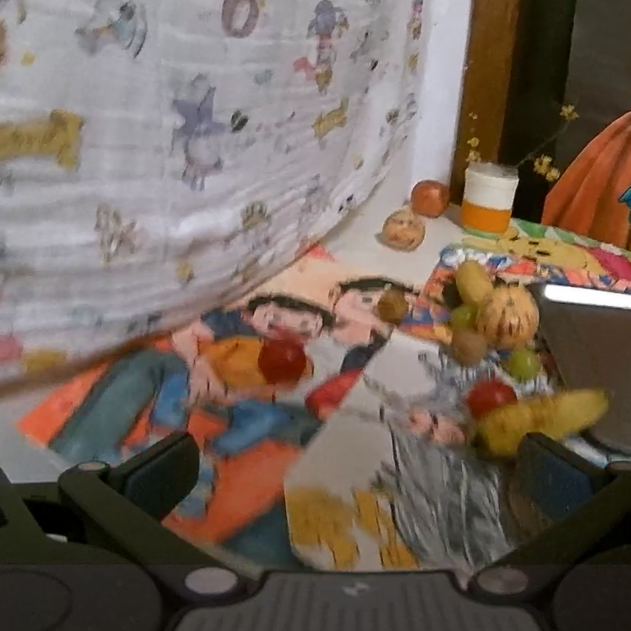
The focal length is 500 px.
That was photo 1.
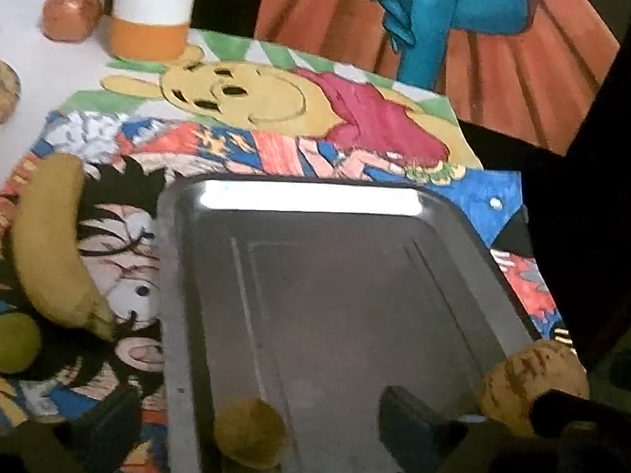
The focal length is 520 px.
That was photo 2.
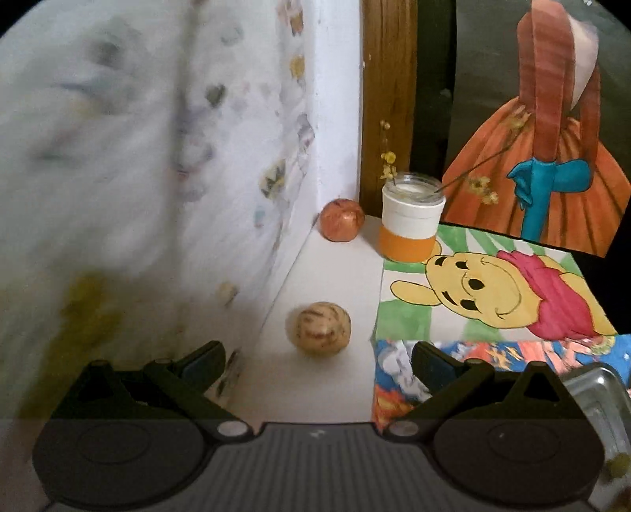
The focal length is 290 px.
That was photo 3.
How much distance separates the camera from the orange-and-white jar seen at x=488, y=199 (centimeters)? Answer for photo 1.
72.5 centimetres.
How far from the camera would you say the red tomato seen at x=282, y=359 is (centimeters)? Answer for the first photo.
32.1 centimetres.
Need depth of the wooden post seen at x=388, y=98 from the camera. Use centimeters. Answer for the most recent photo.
35.4 centimetres.
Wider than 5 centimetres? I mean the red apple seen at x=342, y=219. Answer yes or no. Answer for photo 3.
Yes.
